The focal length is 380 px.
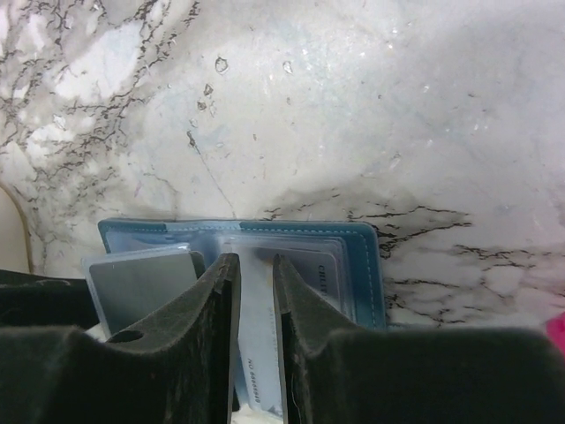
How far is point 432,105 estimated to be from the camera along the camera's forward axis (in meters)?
0.11

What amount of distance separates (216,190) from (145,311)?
73 mm

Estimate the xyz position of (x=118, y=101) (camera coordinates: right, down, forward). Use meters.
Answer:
(-0.077, -0.052, 0.178)

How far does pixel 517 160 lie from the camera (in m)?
0.10

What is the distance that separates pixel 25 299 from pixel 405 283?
170 millimetres

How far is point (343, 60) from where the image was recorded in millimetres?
120

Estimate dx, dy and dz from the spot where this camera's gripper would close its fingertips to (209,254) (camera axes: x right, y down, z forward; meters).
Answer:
(-0.023, 0.000, 0.025)

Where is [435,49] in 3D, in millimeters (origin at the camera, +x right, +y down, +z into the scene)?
(42, -45, 106)

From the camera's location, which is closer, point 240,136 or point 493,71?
point 493,71

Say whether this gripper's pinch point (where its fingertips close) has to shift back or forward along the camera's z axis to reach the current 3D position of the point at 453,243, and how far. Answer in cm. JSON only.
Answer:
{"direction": "back", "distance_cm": 2.7}

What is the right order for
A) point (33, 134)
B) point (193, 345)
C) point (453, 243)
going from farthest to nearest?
1. point (33, 134)
2. point (453, 243)
3. point (193, 345)

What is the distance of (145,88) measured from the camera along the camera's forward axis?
0.546 ft

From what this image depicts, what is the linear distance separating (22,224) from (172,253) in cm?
16.9

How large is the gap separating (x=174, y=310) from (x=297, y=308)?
0.03 m

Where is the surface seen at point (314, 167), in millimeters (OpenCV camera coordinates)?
(11, -16, 137)

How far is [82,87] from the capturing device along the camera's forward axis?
0.19 meters

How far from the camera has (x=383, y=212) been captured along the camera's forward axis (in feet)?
0.43

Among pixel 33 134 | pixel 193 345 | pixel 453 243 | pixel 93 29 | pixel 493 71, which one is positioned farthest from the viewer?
pixel 33 134

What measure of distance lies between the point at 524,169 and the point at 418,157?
28 millimetres

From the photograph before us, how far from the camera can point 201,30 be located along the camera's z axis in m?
0.14

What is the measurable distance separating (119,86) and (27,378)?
0.556 ft

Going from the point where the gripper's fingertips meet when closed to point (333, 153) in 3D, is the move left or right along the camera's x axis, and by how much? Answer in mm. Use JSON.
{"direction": "right", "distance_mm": 28}

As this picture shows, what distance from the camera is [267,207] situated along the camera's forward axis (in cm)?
15.4

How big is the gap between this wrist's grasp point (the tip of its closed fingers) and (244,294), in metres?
0.03

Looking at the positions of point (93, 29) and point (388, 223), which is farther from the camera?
point (93, 29)

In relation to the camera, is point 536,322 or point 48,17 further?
point 48,17

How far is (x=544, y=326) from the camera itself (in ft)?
0.38
